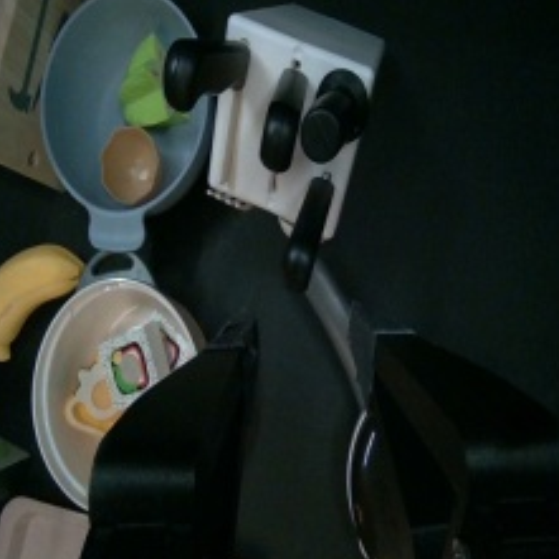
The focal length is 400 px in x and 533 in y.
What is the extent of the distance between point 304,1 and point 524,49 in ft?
0.558

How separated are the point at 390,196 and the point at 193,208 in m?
0.156

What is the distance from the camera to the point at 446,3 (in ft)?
0.991

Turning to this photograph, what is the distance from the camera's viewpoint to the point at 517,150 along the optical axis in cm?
29.3

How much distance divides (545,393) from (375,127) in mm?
193

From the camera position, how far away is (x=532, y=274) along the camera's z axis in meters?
0.288

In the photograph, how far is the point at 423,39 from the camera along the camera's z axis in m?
0.303

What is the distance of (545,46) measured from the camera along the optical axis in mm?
293

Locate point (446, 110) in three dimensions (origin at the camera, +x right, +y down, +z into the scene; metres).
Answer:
(0.127, -0.097, 0.299)

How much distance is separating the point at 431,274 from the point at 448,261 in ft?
0.049

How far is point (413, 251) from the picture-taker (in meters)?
0.299

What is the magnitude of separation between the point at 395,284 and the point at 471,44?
0.492ft

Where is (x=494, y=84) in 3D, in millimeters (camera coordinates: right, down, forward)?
(163, -111, 296)

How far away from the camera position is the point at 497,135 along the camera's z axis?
29.5cm

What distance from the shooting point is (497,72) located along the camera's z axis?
0.296 meters

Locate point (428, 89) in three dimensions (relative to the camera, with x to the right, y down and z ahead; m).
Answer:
(0.114, -0.109, 0.301)

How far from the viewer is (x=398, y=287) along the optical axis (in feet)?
0.983
